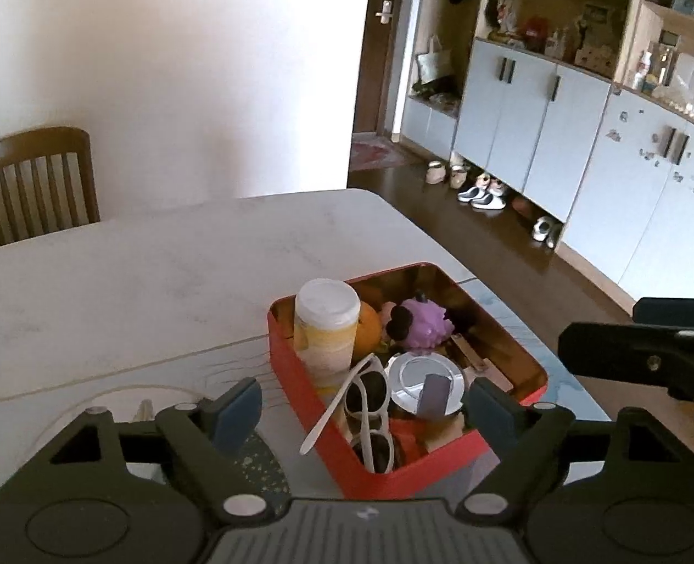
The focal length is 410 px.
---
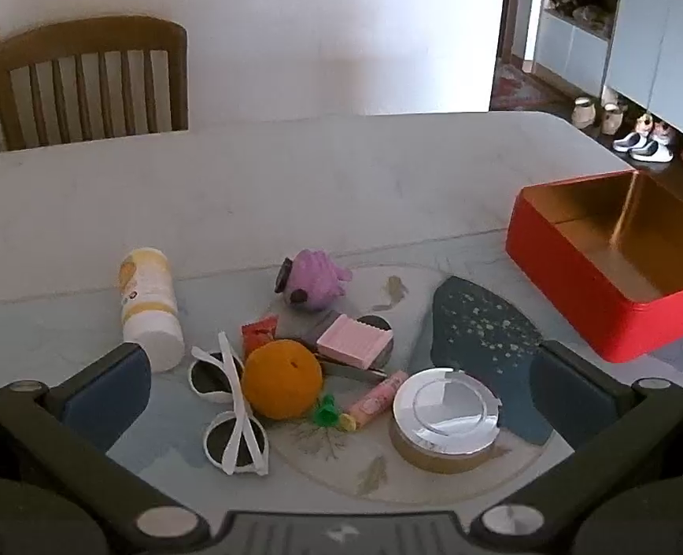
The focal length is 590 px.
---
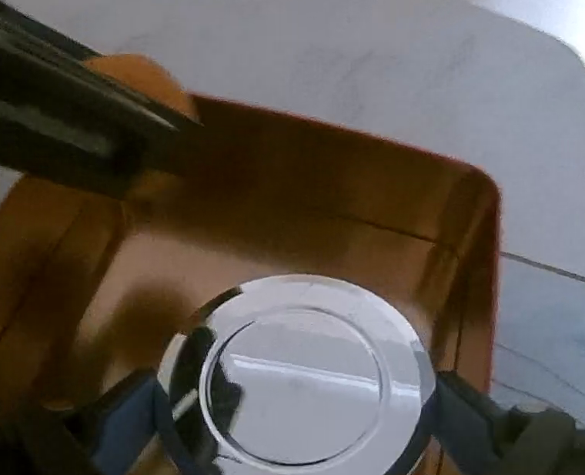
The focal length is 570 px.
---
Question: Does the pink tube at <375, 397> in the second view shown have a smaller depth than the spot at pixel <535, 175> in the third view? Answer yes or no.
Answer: no

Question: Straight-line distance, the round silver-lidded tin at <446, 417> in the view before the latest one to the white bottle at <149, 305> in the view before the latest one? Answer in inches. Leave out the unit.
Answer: 8.9

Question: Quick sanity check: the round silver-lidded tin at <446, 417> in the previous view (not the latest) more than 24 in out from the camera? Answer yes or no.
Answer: no

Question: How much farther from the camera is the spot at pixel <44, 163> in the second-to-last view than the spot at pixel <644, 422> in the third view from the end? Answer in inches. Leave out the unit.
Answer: 23.1

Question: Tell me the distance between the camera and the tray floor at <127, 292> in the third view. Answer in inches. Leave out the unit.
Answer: 9.7

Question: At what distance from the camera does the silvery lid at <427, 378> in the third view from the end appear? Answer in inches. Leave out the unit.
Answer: 12.4

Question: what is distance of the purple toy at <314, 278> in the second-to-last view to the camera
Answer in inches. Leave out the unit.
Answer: 18.1

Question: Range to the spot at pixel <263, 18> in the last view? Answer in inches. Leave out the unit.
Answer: 16.0

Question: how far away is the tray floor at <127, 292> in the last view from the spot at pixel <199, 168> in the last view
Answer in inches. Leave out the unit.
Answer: 2.7

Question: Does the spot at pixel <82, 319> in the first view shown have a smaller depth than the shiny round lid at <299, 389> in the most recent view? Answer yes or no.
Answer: no

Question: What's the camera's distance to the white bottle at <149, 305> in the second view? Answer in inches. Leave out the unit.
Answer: 16.6

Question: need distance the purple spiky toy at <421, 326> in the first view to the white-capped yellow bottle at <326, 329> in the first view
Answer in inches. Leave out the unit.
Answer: 4.7

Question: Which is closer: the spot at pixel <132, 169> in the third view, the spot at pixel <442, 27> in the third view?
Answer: spot at pixel <132, 169> in the third view

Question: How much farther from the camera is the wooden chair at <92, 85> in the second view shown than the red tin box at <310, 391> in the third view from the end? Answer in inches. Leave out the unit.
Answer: 35.6

